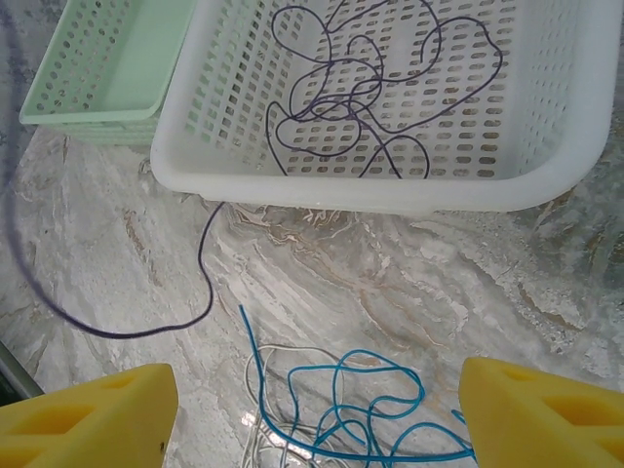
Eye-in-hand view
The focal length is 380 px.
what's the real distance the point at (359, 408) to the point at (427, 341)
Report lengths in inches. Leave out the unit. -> 2.5
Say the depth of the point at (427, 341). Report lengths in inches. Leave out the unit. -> 9.8
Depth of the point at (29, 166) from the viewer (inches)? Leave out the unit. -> 22.8
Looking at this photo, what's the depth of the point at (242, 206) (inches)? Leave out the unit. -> 14.1
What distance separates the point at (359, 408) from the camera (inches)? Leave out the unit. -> 9.9
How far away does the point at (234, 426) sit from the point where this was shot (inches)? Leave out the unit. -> 11.7
